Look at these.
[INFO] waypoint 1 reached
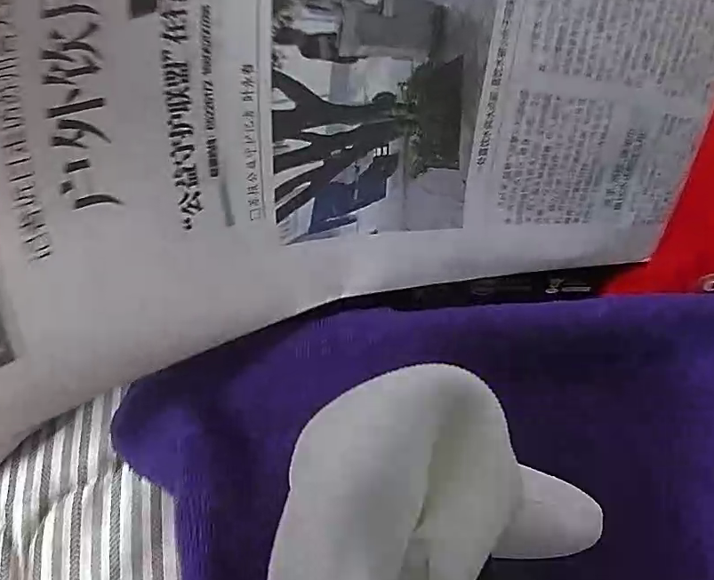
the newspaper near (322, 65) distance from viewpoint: 0.137 m
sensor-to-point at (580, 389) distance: 0.202 m
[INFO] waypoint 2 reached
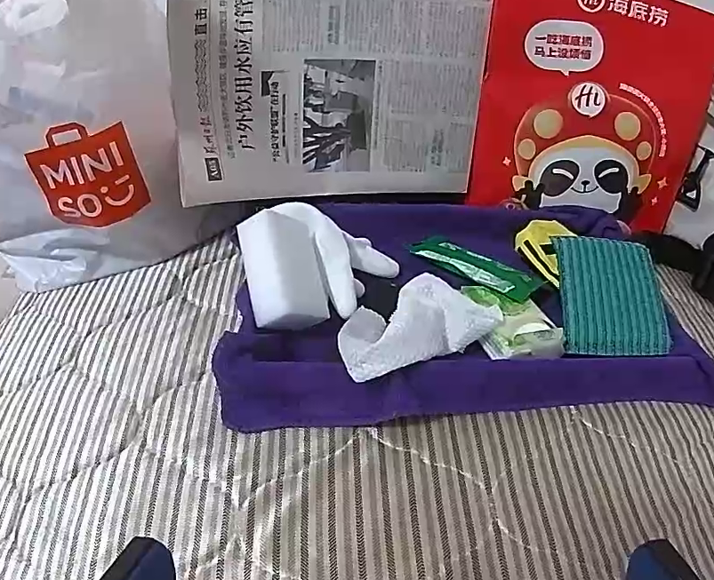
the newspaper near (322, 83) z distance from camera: 0.449 m
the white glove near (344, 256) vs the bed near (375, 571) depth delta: 0.159 m
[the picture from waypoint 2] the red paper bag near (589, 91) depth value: 0.450 m
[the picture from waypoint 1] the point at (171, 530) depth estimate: 0.164 m
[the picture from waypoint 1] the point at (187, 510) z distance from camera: 0.133 m
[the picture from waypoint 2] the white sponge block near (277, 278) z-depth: 0.369 m
